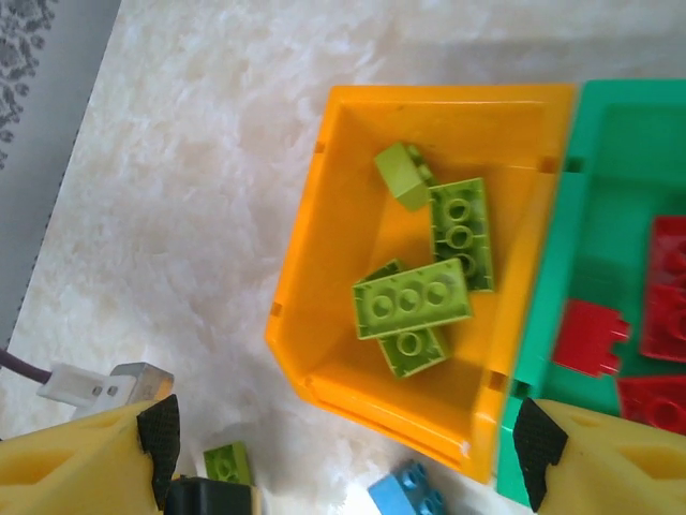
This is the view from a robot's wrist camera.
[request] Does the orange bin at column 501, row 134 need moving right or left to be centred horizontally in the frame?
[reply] left
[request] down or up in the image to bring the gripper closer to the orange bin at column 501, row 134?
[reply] up
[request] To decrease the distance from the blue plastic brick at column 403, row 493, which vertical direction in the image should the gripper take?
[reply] down
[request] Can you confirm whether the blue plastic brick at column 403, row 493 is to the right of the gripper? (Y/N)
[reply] Y
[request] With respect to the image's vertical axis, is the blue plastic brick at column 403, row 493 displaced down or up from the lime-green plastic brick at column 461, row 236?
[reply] down
